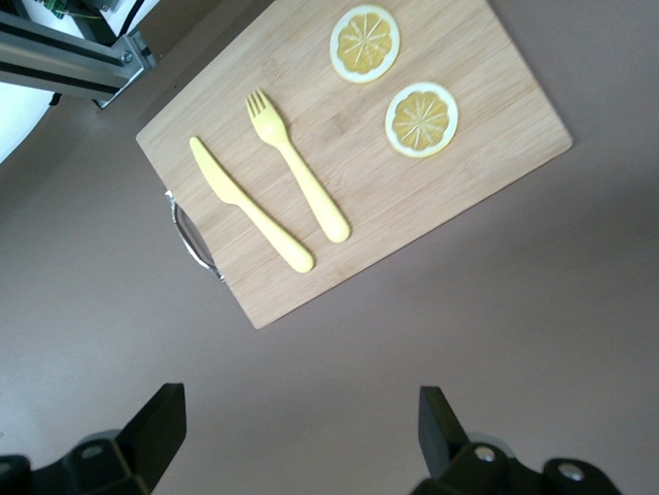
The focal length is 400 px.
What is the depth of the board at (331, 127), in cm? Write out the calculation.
Physical size ~ 33.0 cm
Edge pixels: (186, 213), (503, 27)
Size in the image = sqrt((503 - 186)**2 + (213 - 27)**2) = 368 px
Distance = focal length * physical size / size in the image = 400 * 33.0 / 368 = 35.9 cm
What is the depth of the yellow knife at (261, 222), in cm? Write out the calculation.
Physical size ~ 16.9 cm
Edge pixels: (190, 149), (309, 270)
Size in the image = sqrt((309 - 190)**2 + (270 - 149)**2) = 170 px
Distance = focal length * physical size / size in the image = 400 * 16.9 / 170 = 39.8 cm
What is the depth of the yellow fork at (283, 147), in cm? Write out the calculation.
Physical size ~ 16.1 cm
Edge pixels: (249, 95), (345, 240)
Size in the image = sqrt((345 - 249)**2 + (240 - 95)**2) = 174 px
Distance = focal length * physical size / size in the image = 400 * 16.1 / 174 = 37.0 cm
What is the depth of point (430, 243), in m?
0.358
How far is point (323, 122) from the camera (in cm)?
35.2
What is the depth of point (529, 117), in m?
0.306
